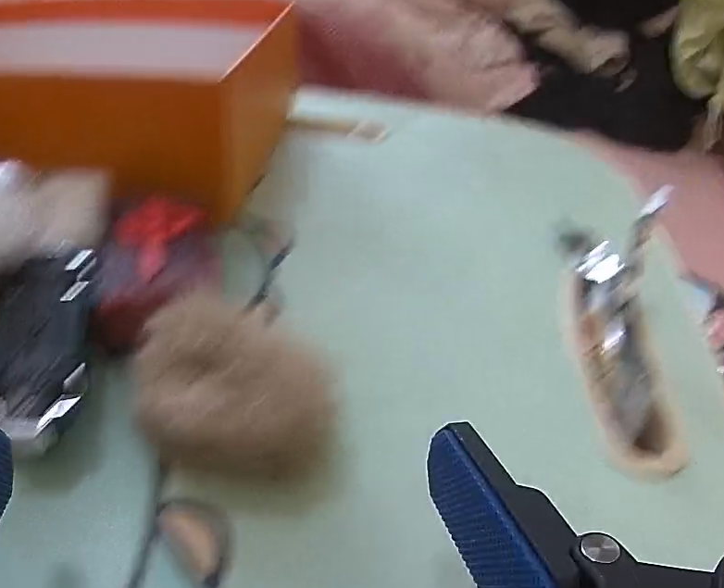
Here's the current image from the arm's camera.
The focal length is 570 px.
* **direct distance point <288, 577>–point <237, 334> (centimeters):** 6.3
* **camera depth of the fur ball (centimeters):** 13.4
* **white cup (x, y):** No white cup visible
